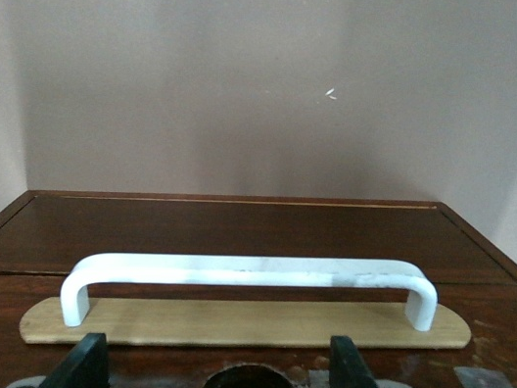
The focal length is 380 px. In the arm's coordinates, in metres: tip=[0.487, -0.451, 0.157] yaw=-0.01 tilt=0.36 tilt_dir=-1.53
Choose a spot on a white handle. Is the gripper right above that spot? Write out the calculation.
White handle: pixel (249, 275)
Where the gripper would land: (218, 355)
Gap right in the image ≈ 0.014 m
Gap up in the image ≈ 0.035 m
Image right, in the arm's axes = (cos(yaw), sin(yaw)) = (cos(-0.01), sin(-0.01)) = (1.000, -0.010)
Image up, in the arm's axes = (-sin(yaw), cos(yaw)) = (0.010, 1.000)
Move = gap right × image right + gap up × image up = 0.014 × (1.000, -0.010) + 0.035 × (0.010, 1.000) = (0.014, 0.035) m
Target = tip + move = (0.487, -0.451) + (0.014, 0.035) = (0.501, -0.416) m
Length of the move = √(0.014² + 0.035²) = 0.038 m
Lined up (within 0.02 m)? 0.038 ≥ 0.02, so no
